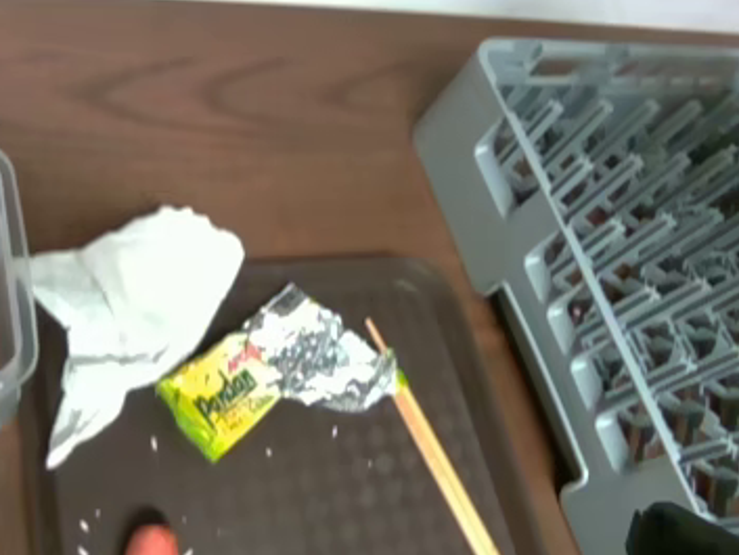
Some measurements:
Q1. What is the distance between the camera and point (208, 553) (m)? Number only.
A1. 0.369

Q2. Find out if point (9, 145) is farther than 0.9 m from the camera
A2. no

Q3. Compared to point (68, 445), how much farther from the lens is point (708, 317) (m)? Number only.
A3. 0.248

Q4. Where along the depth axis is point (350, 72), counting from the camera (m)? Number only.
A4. 0.602

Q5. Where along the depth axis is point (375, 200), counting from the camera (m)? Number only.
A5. 0.545

